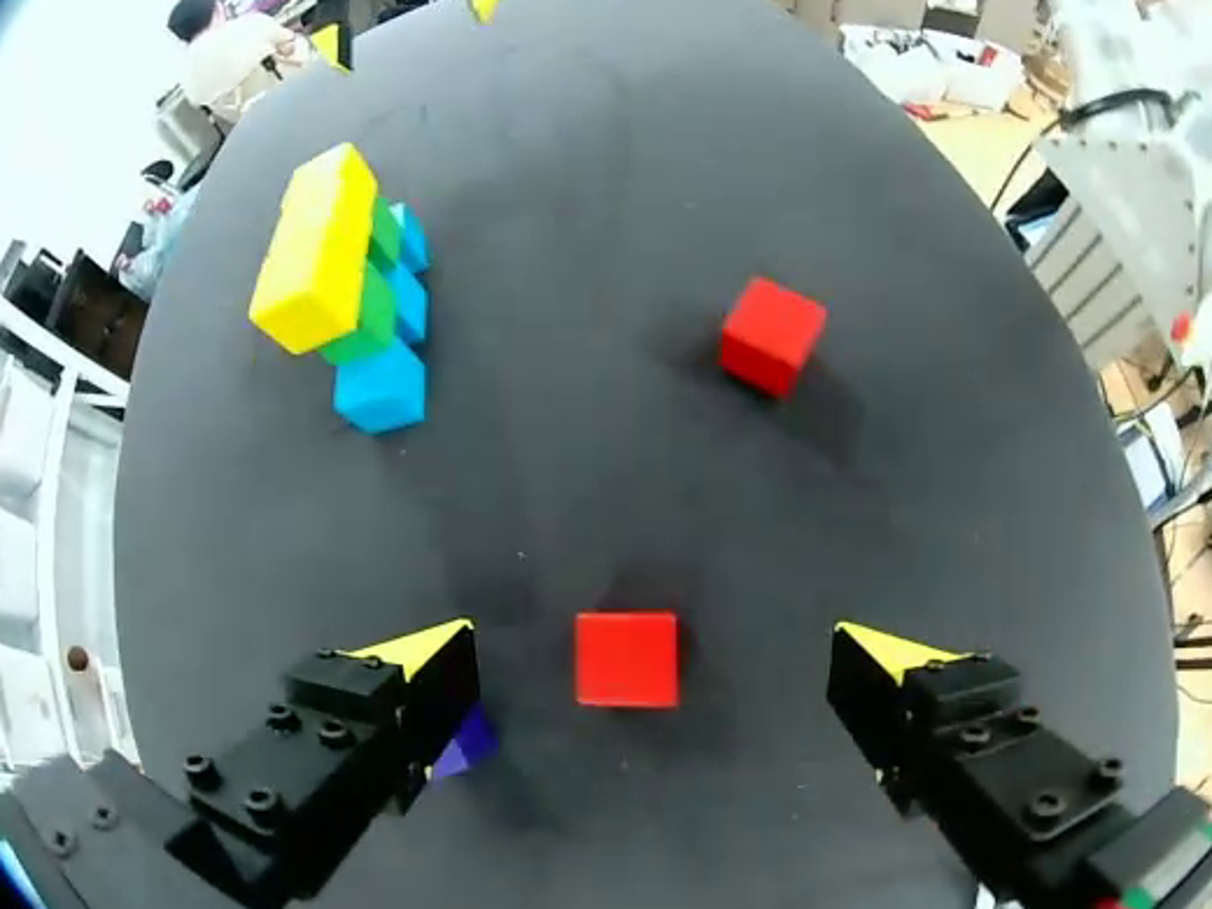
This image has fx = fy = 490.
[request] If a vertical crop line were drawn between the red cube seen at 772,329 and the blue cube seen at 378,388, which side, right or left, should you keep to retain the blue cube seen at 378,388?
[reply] Left
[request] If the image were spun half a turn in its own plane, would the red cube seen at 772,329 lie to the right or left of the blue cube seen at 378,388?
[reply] Left
